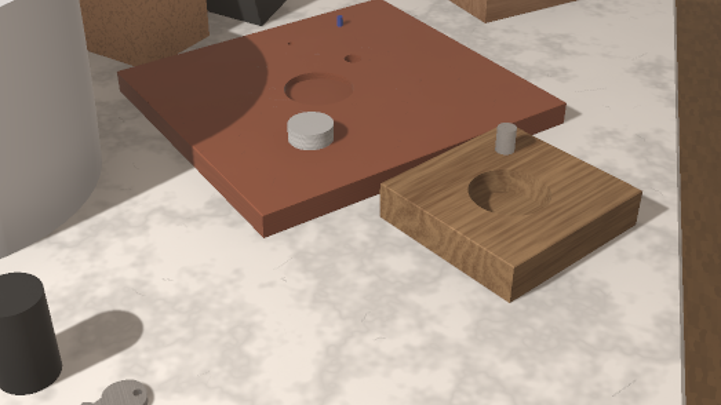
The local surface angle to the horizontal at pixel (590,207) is 0°.
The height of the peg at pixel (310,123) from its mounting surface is 0.01 meters.
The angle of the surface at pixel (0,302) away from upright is 90°.
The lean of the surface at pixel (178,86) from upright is 90°.
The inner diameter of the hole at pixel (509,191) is 0.04 meters.
